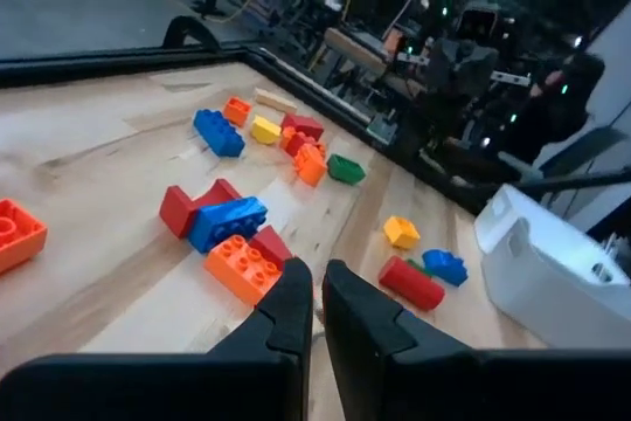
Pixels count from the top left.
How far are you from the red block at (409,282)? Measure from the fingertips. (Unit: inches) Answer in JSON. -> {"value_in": 11.7}
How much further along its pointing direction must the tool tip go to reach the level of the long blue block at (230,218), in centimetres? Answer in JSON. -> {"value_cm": 18.5}
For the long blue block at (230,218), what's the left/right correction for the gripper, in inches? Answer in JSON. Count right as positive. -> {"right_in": -1.9}
